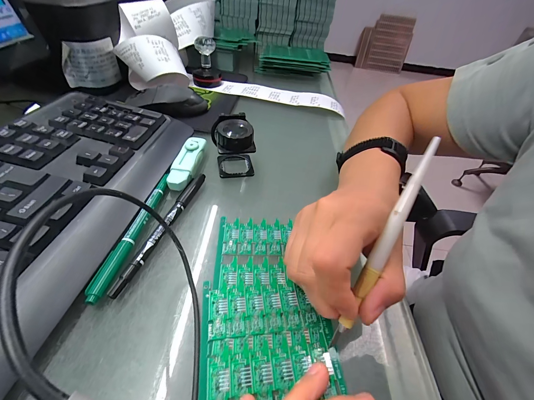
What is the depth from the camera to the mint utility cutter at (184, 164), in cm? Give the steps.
Opposite edges: (200, 137), (171, 190)
Actual size across the line of sight ≈ 6.9 cm
Size in pixels = √((200 - 171)² + (190 - 137)²) = 60 px
Focal length ≈ 240 px
Distance = focal length · actual size / size in pixels = 240 · 6.9 / 60 = 27.6 cm
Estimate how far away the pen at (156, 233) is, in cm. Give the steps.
Opposite edges: (202, 174), (111, 298)
Actual size across the line of sight ≈ 13.8 cm
Size in pixels = √((202 - 111)² + (298 - 174)²) = 154 px
Distance = focal length · actual size / size in pixels = 240 · 13.8 / 154 = 21.5 cm
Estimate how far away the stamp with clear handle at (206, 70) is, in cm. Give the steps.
Opposite edges: (206, 36), (206, 87)
Actual size across the line of sight ≈ 9.3 cm
Size in pixels = 87 - 36 = 51 px
Distance = focal length · actual size / size in pixels = 240 · 9.3 / 51 = 43.8 cm
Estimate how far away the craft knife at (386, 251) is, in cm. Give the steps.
Opposite edges: (434, 137), (334, 344)
Actual size across the line of sight ≈ 14.7 cm
Size in pixels = √((434 - 334)² + (344 - 137)²) = 230 px
Distance = focal length · actual size / size in pixels = 240 · 14.7 / 230 = 15.3 cm
